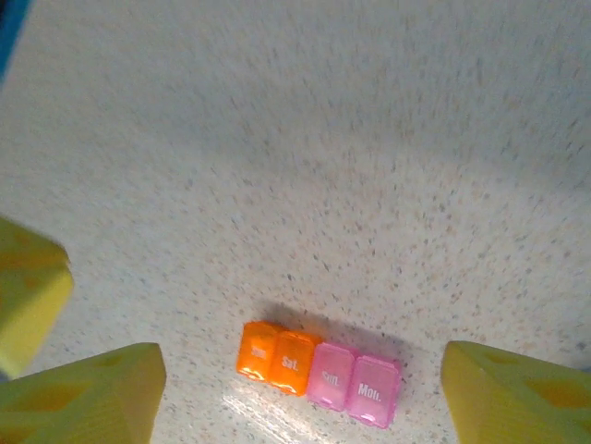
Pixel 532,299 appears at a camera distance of 9 inches.
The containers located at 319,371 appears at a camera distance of 10 inches.
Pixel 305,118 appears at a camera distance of 12 inches.
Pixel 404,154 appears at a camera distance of 10 inches.
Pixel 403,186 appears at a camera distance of 10 inches.
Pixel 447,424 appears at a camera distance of 9 inches.
